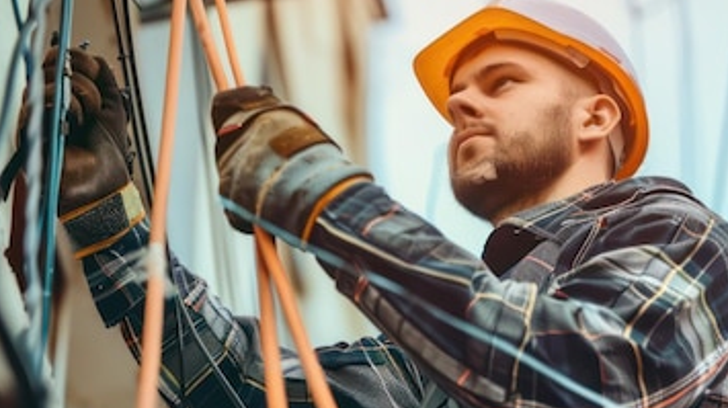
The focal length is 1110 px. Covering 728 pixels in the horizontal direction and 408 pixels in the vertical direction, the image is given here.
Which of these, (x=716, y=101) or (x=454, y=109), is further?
(x=716, y=101)

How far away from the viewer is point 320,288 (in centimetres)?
276

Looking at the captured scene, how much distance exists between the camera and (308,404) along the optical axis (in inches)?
70.0

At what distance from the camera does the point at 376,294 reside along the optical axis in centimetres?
123

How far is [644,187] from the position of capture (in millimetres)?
1582

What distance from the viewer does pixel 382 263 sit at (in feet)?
3.96

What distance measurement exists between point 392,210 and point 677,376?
37cm

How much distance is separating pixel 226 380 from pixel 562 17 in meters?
0.91

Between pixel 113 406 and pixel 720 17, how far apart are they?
1.80 metres

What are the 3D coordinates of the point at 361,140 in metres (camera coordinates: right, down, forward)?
(-0.01, -0.16, 2.79)

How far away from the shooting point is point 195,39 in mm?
2456

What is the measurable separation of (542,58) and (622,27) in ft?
2.68

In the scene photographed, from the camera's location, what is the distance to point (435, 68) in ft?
7.46

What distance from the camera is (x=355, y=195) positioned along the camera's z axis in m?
1.24

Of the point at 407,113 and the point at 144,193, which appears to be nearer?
the point at 144,193

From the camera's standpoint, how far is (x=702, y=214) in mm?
1470

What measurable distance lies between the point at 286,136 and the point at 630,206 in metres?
0.53

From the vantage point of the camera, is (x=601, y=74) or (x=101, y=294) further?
(x=601, y=74)

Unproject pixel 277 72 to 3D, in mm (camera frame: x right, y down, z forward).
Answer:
(-213, -325, 2763)

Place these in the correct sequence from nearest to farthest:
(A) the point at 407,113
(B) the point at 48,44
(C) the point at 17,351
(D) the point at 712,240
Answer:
(C) the point at 17,351 → (D) the point at 712,240 → (B) the point at 48,44 → (A) the point at 407,113

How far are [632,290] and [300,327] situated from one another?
15.6 inches

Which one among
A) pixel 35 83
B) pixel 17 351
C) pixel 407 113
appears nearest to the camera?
pixel 17 351

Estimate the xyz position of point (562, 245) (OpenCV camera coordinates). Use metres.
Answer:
(0.28, 0.06, 1.54)
